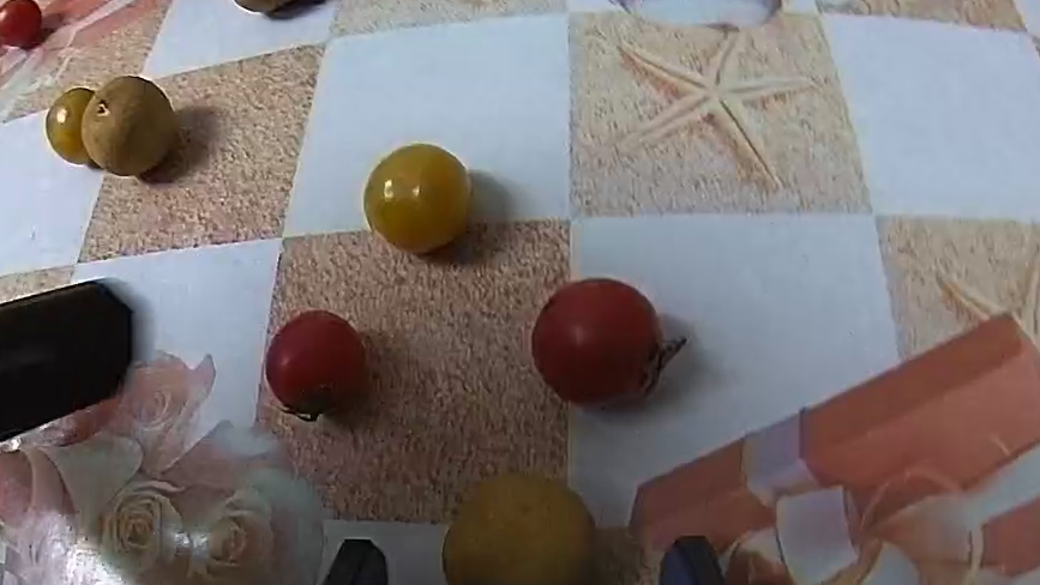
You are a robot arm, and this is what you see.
> If a person looks straight into the lens, is the red cherry tomato at pixel (314, 359) on their left side relative to the yellowish fruit at pixel (515, 559)? Format: JSON
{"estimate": "no"}
> For someone facing the camera, would it be right to tell them the red cherry tomato at pixel (314, 359) is on their left compared to the yellowish fruit at pixel (515, 559)? Format: JSON
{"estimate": "no"}
> Pushing a blind up over this picture from the bottom, which disappears first: the yellow cherry tomato at pixel (415, 191) or the yellowish fruit at pixel (515, 559)? Format: JSON
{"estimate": "the yellowish fruit"}
